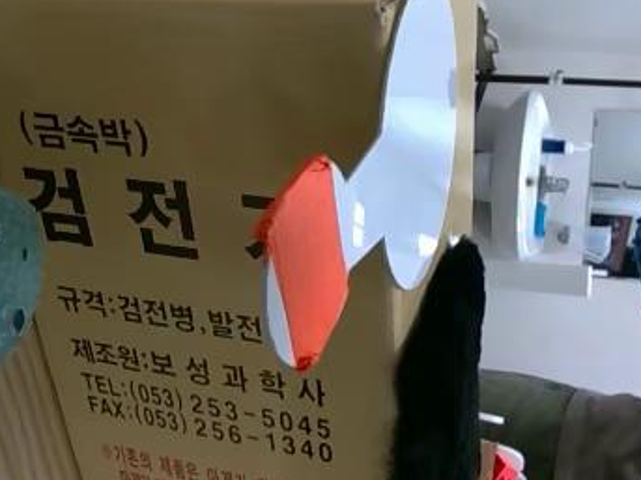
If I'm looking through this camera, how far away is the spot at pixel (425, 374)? It's about 17.7 centimetres away.
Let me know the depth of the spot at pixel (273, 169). I'd say 15.2 centimetres.
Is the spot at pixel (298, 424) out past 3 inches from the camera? Yep.
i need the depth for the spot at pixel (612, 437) About 103.7 centimetres from the camera.
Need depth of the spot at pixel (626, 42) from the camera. Its depth is about 240.1 centimetres.
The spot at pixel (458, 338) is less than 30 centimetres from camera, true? Yep.
